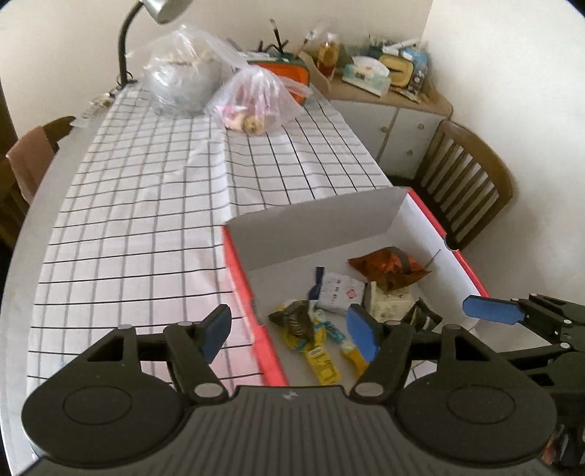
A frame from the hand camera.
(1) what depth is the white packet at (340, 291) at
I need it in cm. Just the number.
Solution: 35.9
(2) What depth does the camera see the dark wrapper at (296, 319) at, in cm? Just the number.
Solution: 29.5
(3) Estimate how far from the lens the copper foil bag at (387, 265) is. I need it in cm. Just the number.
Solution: 33.5
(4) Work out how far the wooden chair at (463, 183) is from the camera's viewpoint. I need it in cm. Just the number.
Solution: 91.7
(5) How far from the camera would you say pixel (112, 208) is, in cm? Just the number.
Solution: 40.8
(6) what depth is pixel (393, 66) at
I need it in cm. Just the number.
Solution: 86.1
